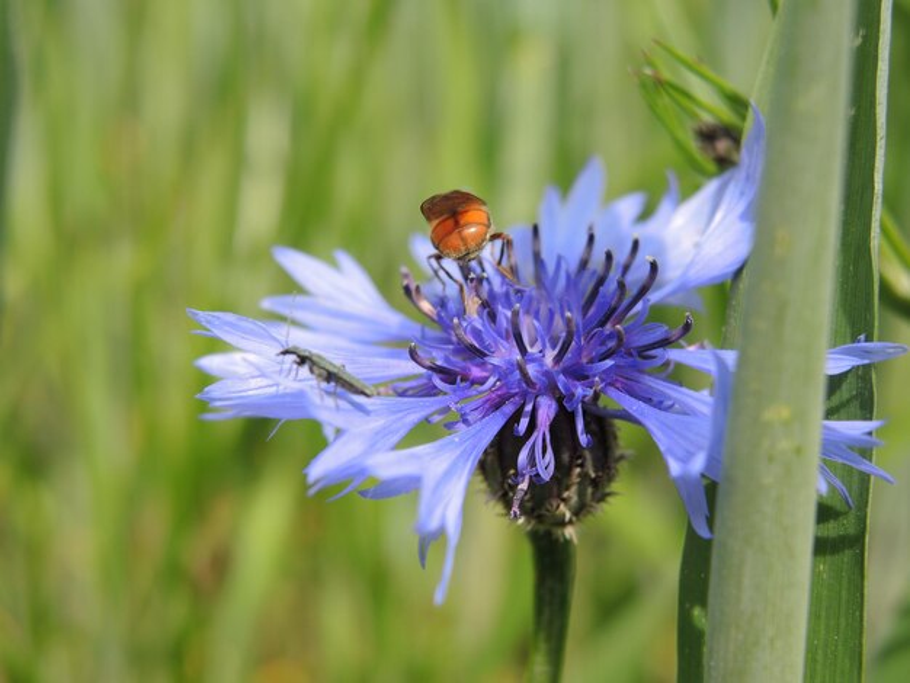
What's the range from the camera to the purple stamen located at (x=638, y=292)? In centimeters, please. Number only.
11.8

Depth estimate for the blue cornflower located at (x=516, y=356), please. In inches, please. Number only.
4.6

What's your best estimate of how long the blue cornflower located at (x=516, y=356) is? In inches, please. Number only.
1.8

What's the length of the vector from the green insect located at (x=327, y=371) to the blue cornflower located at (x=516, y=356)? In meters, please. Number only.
0.017

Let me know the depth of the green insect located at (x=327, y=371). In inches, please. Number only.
4.1

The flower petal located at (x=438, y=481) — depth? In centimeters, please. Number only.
9.7

